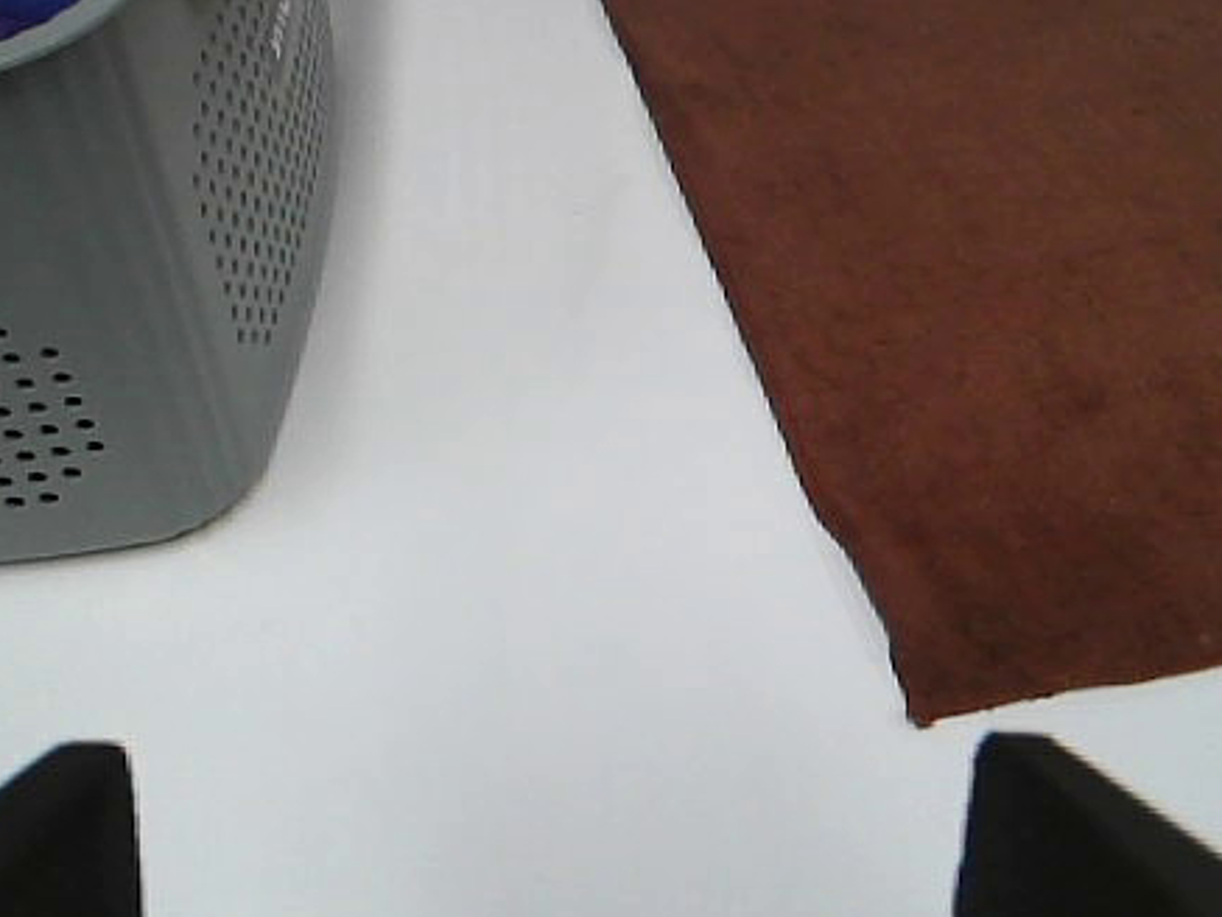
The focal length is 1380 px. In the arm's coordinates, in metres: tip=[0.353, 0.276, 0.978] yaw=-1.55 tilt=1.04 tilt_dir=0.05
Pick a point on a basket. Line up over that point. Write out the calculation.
Basket: pixel (82, 202)
Spot straight below the gripper: below the picture
Offset right in the picture: about -0.120 m
Offset up in the picture: about 0.226 m
Picture right, in the arm's axes = (cos(yaw), sin(yaw)) = (cos(-1.55), sin(-1.55)) = (0.021, -1.000)
Picture up, in the arm's axes = (-sin(yaw), cos(yaw)) = (1.000, 0.021)
Move = offset right * picture right + offset up * picture up = -0.120 * (0.021, -1.000) + 0.226 * (1.000, 0.021) = (0.223, 0.125) m
New position = tip + move = (0.353, 0.276) + (0.223, 0.125) = (0.576, 0.401) m
Distance to move = sqrt(0.223^2 + 0.125^2) = 0.256 m
Lined up to begin with (within 0.02 m)? 0.256 >= 0.02, so no
